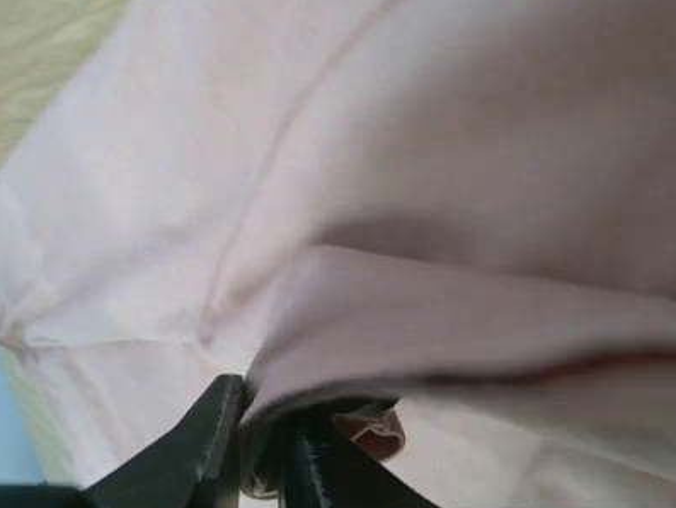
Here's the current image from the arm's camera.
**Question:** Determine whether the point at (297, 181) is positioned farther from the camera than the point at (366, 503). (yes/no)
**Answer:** yes

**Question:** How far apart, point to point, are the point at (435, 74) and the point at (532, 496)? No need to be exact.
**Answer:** 10 cm

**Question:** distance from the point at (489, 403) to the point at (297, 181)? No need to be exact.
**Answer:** 7 cm

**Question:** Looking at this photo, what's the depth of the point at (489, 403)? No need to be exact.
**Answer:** 13 cm

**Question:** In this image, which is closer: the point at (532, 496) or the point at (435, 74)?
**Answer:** the point at (435, 74)

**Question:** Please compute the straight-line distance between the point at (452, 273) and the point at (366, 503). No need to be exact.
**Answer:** 7 cm

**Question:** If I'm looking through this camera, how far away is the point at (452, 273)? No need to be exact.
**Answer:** 14 cm

